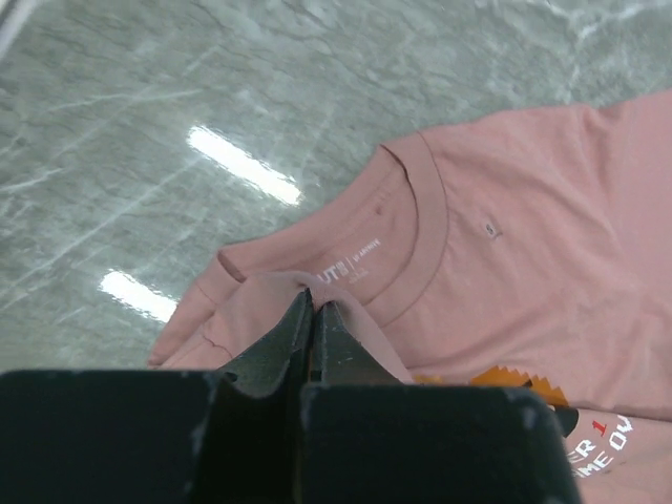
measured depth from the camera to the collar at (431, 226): 305 mm
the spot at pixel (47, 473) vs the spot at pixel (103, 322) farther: The spot at pixel (103, 322)
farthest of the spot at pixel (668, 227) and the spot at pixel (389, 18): The spot at pixel (668, 227)
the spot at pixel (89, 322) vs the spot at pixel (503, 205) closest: The spot at pixel (89, 322)
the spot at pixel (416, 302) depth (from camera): 307 mm
